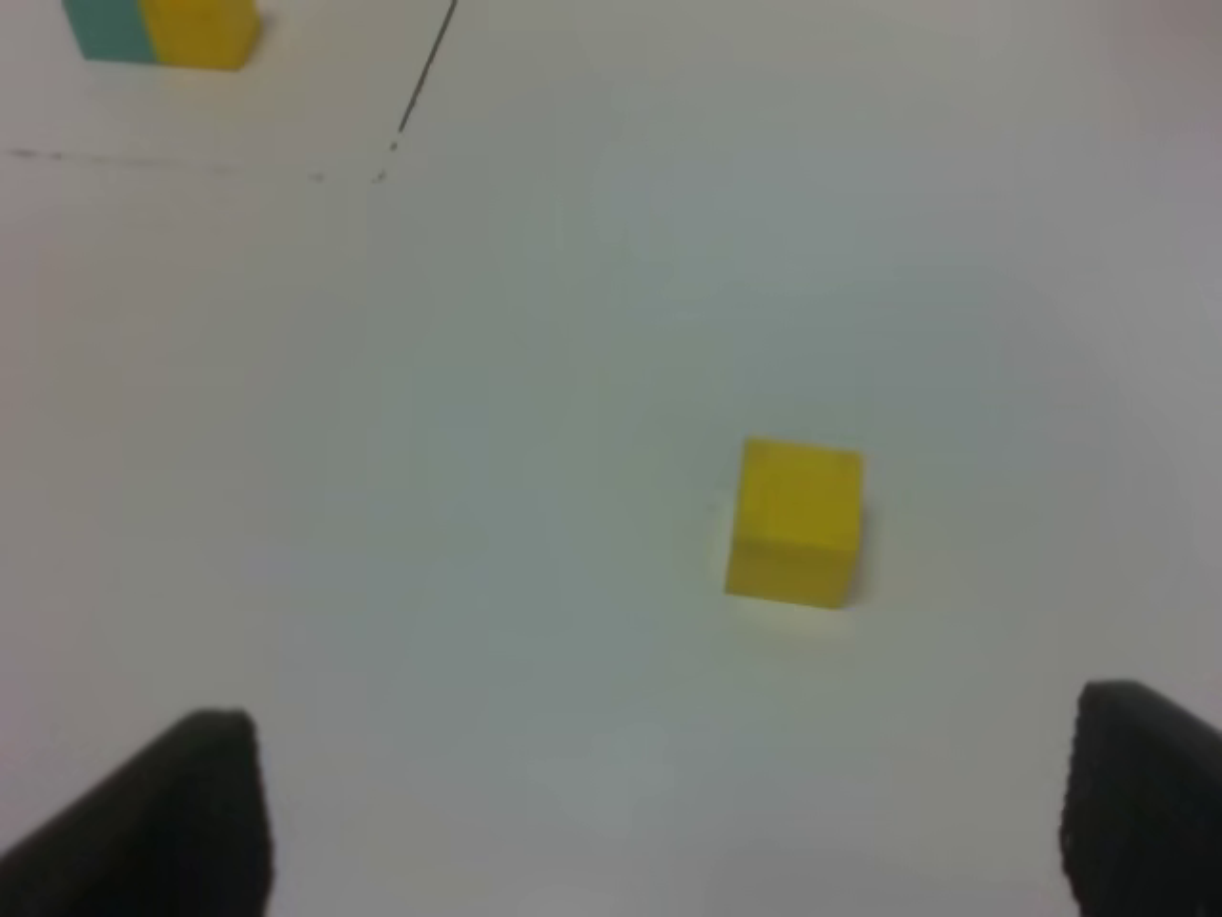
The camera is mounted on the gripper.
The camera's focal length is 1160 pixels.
Looking at the picture, what's the actual width of the yellow cube at [795, 545]? I need it in centimetres.

4.0 cm

